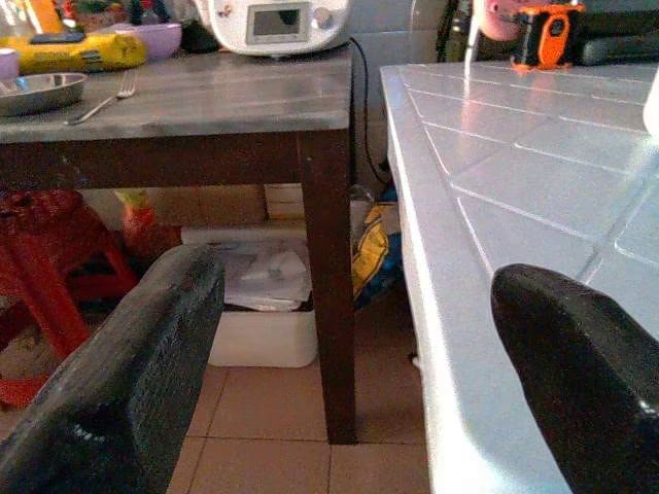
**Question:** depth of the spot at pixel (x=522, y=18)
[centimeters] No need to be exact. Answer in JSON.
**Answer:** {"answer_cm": 63}

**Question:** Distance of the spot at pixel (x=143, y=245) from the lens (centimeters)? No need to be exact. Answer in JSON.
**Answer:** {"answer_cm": 116}

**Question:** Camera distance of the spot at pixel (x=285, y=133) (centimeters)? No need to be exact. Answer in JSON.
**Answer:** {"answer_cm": 50}

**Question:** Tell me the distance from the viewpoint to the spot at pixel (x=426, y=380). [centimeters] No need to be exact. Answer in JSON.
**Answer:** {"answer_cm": 16}

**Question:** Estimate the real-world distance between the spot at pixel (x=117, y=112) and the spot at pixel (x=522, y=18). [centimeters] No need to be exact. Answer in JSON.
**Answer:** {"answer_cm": 60}

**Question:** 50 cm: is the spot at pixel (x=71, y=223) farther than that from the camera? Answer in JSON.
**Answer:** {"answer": true}

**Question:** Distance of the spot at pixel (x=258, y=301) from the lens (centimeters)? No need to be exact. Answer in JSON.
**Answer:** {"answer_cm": 92}

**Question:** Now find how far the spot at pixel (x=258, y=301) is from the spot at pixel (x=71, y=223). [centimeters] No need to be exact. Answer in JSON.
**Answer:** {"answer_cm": 42}

